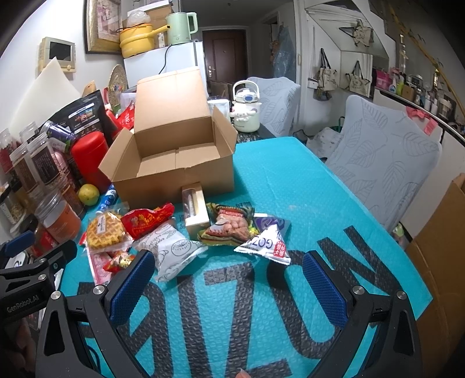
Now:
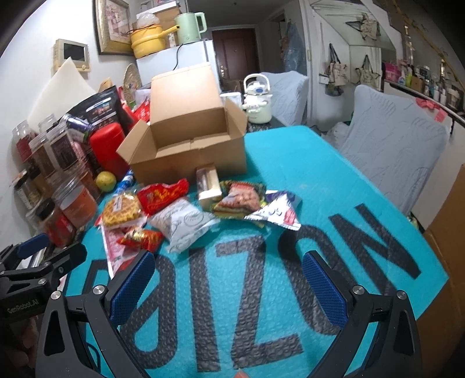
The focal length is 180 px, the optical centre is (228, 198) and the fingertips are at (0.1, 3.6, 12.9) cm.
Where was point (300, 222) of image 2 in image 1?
[288, 248]
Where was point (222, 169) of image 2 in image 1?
[208, 187]
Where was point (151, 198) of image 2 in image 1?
[136, 222]
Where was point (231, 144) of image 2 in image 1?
[219, 162]
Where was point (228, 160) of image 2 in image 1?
[215, 179]
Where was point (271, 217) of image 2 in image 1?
[260, 249]
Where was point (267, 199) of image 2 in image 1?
[256, 224]
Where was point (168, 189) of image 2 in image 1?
[154, 213]
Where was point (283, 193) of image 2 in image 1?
[273, 222]
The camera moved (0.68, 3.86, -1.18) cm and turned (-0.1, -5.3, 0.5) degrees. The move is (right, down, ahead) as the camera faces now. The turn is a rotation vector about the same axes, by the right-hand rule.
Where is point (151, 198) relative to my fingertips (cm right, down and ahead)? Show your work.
Same point in image 1: (136, 222)
Lens distortion: too large to triangulate
Depth by eye ≈ 27.5 cm
Right of the camera ≈ -12.6 cm
Down from the camera ≈ 0.0 cm
Offset = (right, down, depth) − fingertips = (-12.6, 0.0, 27.5) − (0.1, 3.6, 12.9) = (-12.7, -3.6, 14.6) cm
Is that point where the fingertips would close? no
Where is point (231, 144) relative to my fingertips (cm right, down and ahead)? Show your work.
Same point in image 1: (219, 162)
Lens distortion: too large to triangulate
Depth by eye ≈ 32.8 cm
Right of the camera ≈ 0.5 cm
Down from the camera ≈ -10.3 cm
Offset = (right, down, depth) − fingertips = (0.5, -10.3, 32.8) − (0.1, 3.6, 12.9) = (0.4, -13.9, 19.9) cm
Is that point where the fingertips would close? no
